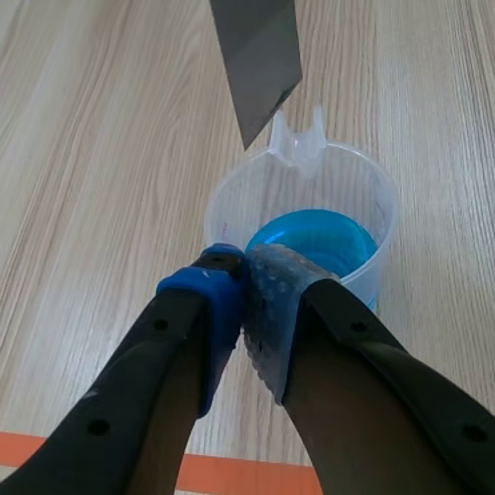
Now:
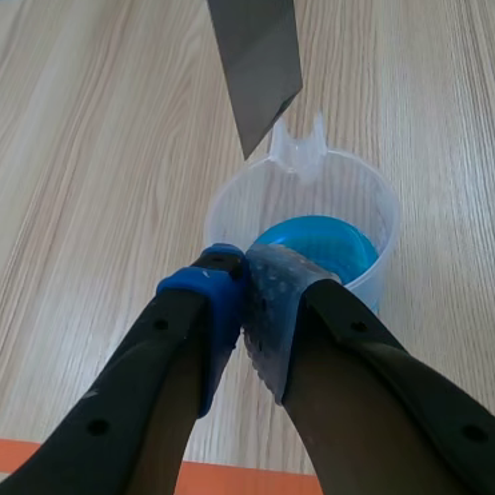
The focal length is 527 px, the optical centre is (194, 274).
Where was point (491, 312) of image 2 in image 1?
[490, 305]
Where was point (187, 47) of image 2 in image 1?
[187, 43]
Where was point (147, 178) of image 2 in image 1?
[147, 173]
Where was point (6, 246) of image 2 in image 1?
[6, 241]
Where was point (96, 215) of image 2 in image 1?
[97, 210]
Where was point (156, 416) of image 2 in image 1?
on the gripper
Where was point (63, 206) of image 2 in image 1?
[63, 201]
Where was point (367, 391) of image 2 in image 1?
on the gripper
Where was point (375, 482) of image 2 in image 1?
on the gripper
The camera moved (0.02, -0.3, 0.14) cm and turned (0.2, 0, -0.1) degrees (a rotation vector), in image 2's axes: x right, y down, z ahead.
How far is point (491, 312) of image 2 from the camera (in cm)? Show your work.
Match in image 1: (490, 305)
Lens distortion: small
Corrected for the turn = (490, 305) rotated by (-0.2, 0, 0.1) degrees = (490, 307)
Parallax in y = 307 - 312 = -5 px, too small to triangulate
Depth ≈ 29.1 cm
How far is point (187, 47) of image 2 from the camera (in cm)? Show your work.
Match in image 1: (187, 43)
Lens distortion: small
Corrected for the turn = (187, 43) rotated by (-0.2, 0, 0.1) degrees = (187, 45)
Parallax in y = 45 - 47 = -2 px, too small to triangulate
Depth ≈ 49.7 cm
